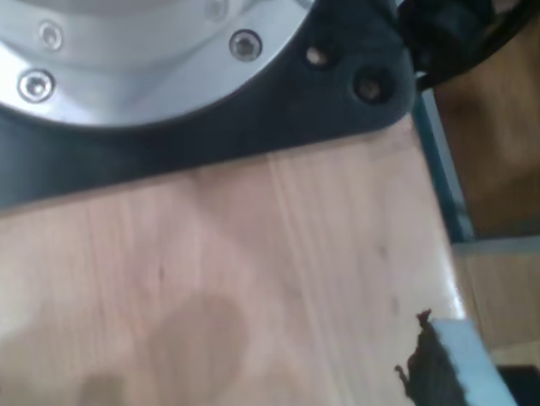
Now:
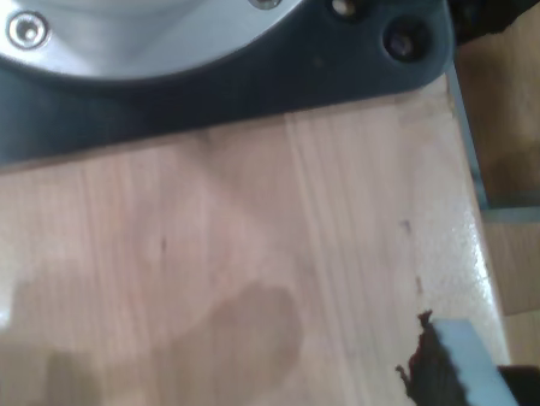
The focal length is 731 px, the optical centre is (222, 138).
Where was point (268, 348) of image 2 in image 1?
[259, 368]
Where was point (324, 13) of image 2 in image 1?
[299, 63]
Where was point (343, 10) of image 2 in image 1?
[316, 60]
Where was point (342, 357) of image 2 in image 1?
[326, 373]
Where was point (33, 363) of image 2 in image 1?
[43, 388]
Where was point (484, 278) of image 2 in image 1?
[455, 298]
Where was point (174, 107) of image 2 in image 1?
[168, 149]
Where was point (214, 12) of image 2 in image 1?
[201, 65]
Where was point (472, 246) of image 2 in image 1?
[442, 268]
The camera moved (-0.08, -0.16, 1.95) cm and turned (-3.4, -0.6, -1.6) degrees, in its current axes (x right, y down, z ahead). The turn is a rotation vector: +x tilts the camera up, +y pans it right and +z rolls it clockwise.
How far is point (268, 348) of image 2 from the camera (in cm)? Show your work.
Match in image 1: (259, 368)
Lens distortion: small
Without the rotation = (259, 368) rotated by (3.4, 0.6, 1.6) degrees = (260, 322)
Shift in y = 322 − 348 = -26 px
Pixels from centre = 322 − 138 = 184 px
Depth = (focal length × move down − pixels from centre × move ahead) / shift = (731 × (-0.16) − 184 × 1.95) / (-26) = (-116.96 − 358.8) / (-26) = -475.76 / (-26) = 18.3 cm
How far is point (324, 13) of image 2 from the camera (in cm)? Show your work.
Match in image 1: (299, 63)
Lens distortion: small
Without the rotation = (299, 63) rotated by (3.4, 0.6, 1.6) degrees = (310, 21)
Shift in x = 310 − 324 = -14 px
Pixels from centre = 310 − 222 = 88 px
Depth = (focal length × move right − pixels from centre × move ahead) / shift = (731 × (-0.08) − 88 × 1.95) / (-14) = (-58.48 − 171.6) / (-14) = -230.08 / (-14) = 16.4 cm
